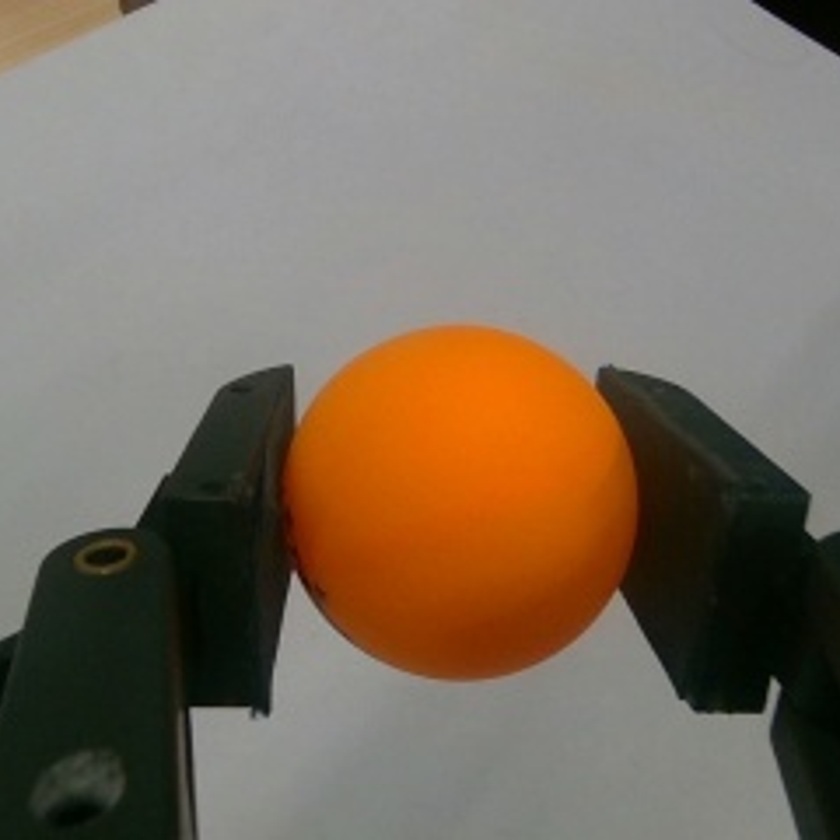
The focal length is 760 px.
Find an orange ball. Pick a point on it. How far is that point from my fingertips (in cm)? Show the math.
Where the fingertips would meet: pixel (435, 433), depth: about 11.2 cm
Orange ball: pixel (495, 537), depth: about 7.8 cm
Forward = object depth - fingertip depth = 7.8 - 11.2 = -3.4 cm
Right of the fingertips: about 0.3 cm
Down from the fingertips: about 1.0 cm
Total distance = sqrt(forward^2 + right^2 + down^2) = sqrt((-3.4)^2 + 0.3^2 + 1.0^2) = 3.6 cm
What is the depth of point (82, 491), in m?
0.227
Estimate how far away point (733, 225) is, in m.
0.331
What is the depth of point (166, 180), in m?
0.288
